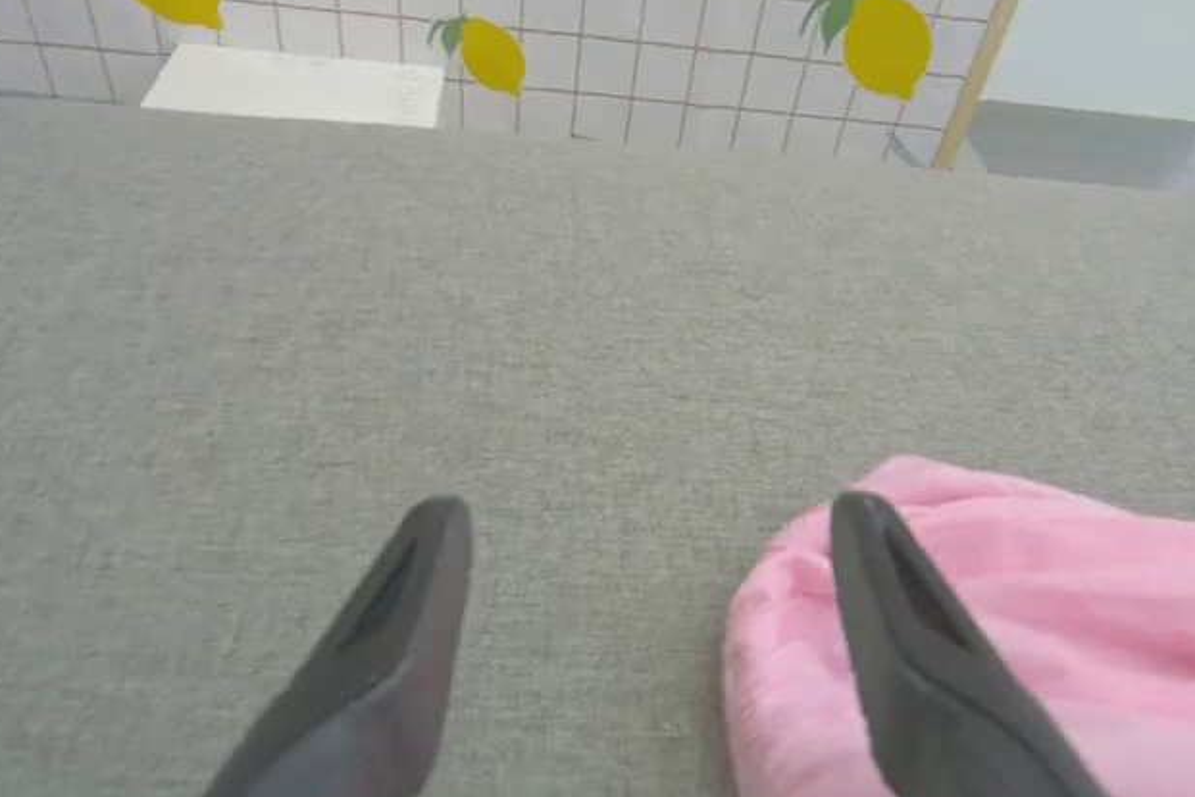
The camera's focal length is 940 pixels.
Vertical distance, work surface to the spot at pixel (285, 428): 0 cm
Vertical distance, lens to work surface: 16 cm
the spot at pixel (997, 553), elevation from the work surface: 2 cm
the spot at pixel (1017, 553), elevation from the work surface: 2 cm
